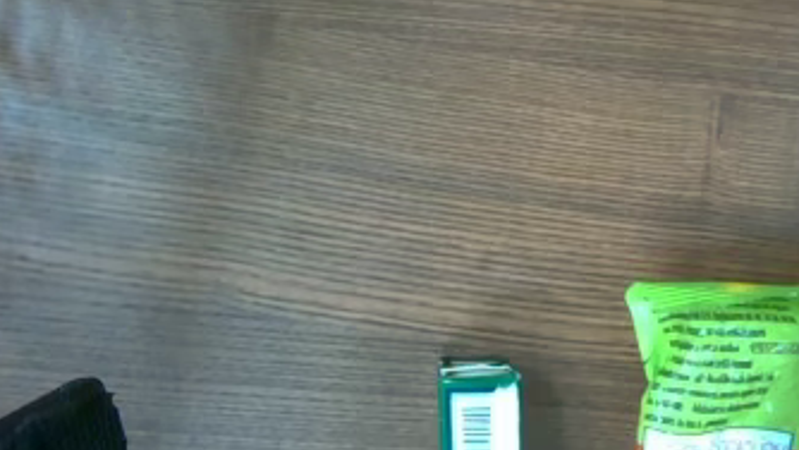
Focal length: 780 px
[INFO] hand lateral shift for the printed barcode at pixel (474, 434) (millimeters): 11 left
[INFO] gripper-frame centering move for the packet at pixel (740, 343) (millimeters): 71 right, 88 down
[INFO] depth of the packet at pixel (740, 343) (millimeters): 240
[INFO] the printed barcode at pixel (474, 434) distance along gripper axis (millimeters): 102
